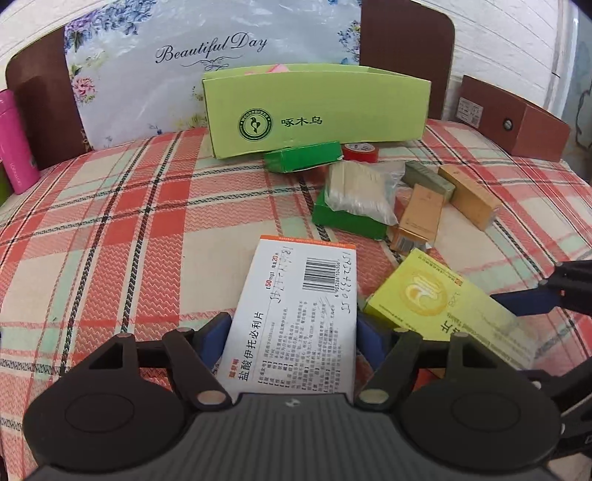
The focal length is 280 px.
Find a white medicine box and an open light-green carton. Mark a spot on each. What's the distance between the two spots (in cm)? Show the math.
White medicine box: at (296, 310), depth ~ 13.9 cm
Open light-green carton: at (318, 107), depth ~ 26.5 cm
Gap across the image ~ 18.5 cm
Depth gap = 26.5 - 13.9 = 12.6 cm
Total distance = sqrt(gap across the image**2 + depth gap**2) = sqrt(18.5**2 + 12.6**2) = 22.4 cm
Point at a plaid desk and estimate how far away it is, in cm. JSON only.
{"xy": [110, 229], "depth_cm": 21.9}
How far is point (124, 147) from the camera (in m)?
0.352
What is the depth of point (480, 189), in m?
0.233
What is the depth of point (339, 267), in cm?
16.0
